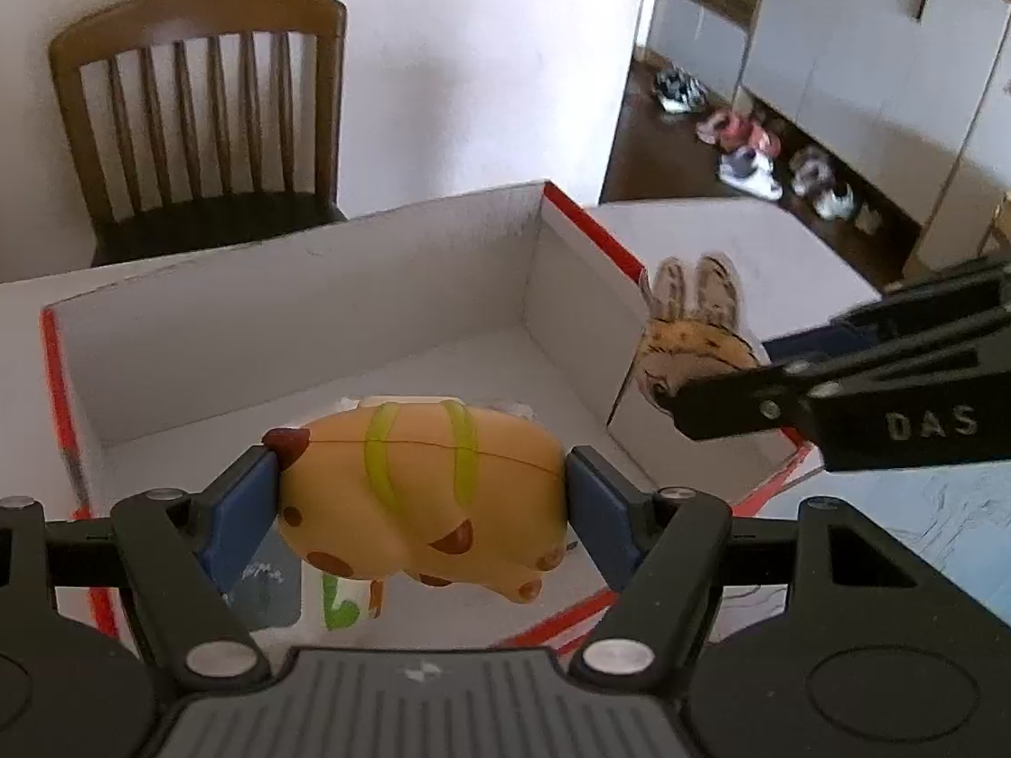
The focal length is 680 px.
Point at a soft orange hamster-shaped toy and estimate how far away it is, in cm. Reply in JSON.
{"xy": [440, 492], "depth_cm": 13.4}
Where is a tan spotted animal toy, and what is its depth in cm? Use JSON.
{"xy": [687, 341], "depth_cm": 19.1}
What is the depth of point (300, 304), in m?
0.35
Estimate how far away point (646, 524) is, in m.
0.10
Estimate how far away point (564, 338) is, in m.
0.40
